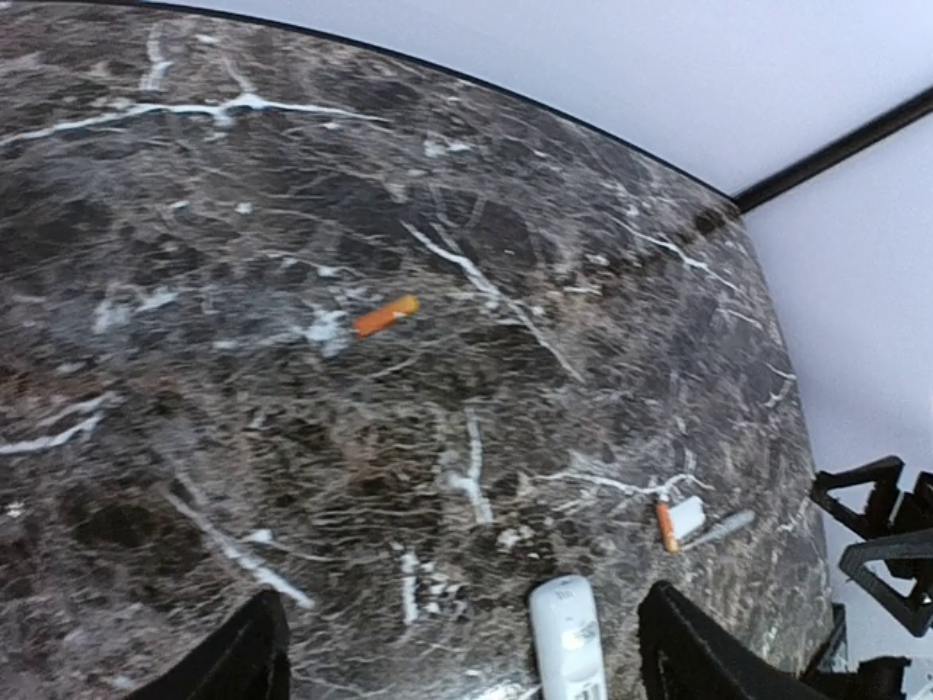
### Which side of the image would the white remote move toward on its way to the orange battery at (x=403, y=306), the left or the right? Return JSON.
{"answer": "left"}

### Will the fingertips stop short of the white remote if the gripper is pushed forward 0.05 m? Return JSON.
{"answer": true}

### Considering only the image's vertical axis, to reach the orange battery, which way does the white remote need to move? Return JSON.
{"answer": "up"}

